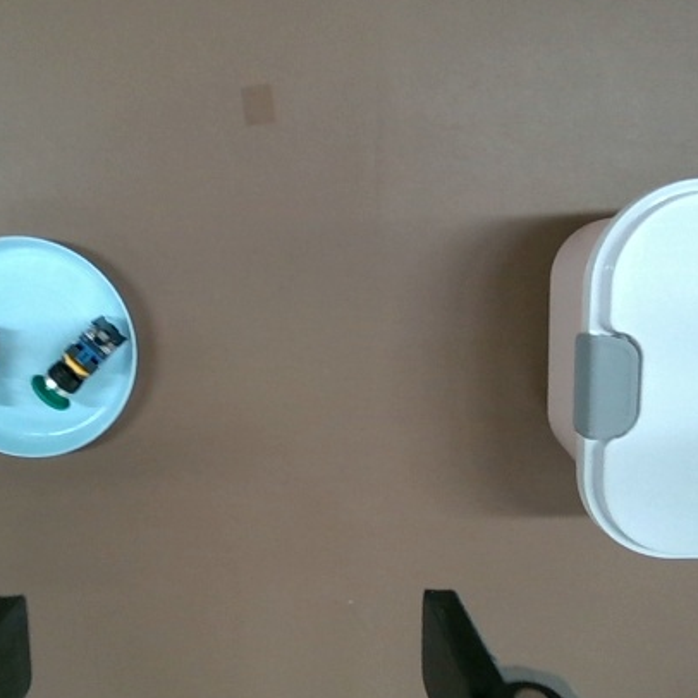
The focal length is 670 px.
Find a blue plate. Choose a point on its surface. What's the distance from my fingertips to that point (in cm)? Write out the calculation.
Where the fingertips would meet: pixel (230, 605), depth ≈ 16.4 cm
Blue plate: pixel (31, 289), depth ≈ 55.2 cm
Forward = object depth − fingertip depth = 55.2 − 16.4 = 38.8 cm
Right of the fingertips ≈ -19.0 cm
Down from the fingertips ≈ -11.5 cm
Distance = √(forward² + right² + down²) = √(38.8² + (-19.0)² + (-11.5)²) = 44.7 cm
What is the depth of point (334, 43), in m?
0.510
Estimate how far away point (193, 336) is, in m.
0.558
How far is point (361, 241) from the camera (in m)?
0.538
